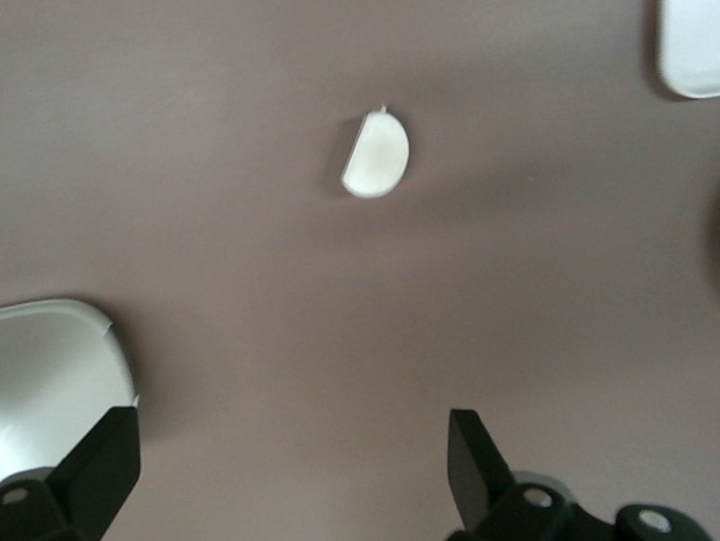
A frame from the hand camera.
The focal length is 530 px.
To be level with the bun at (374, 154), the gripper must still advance 231mm.
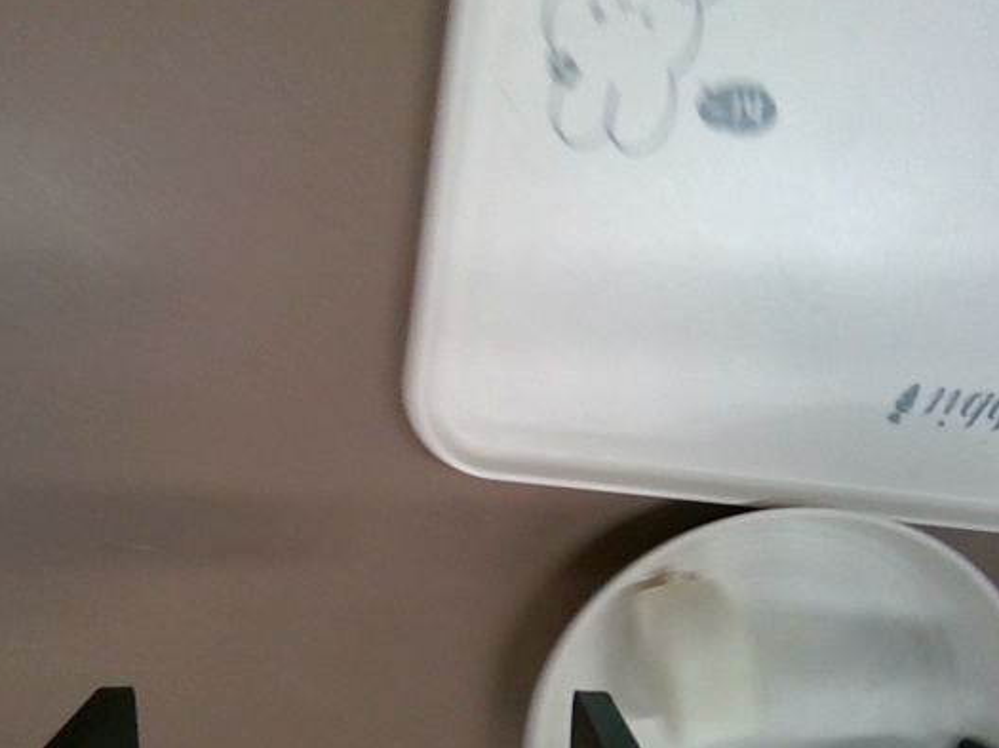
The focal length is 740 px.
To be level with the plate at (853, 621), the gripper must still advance 137mm.
